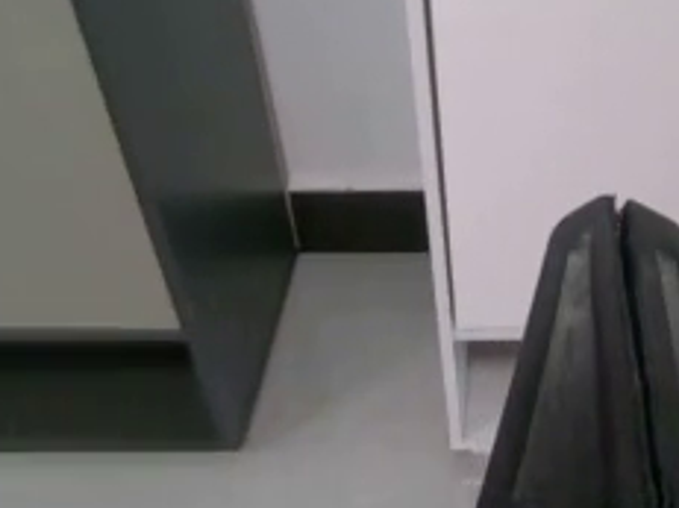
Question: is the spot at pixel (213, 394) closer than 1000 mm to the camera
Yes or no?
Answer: yes

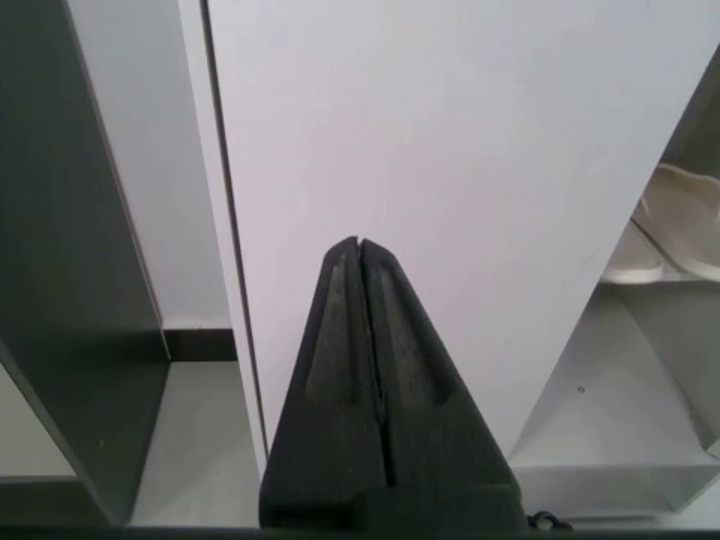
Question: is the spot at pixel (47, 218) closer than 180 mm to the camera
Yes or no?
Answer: no

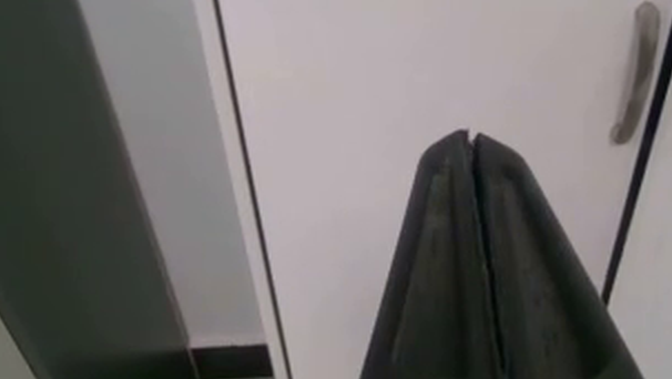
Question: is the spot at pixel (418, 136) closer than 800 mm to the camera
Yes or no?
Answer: yes

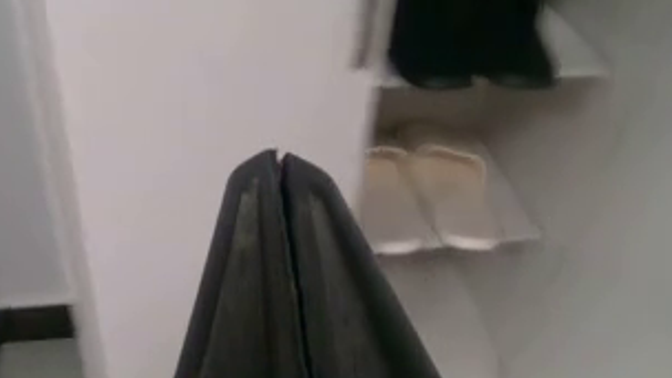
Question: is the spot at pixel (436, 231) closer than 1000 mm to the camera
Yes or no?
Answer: yes

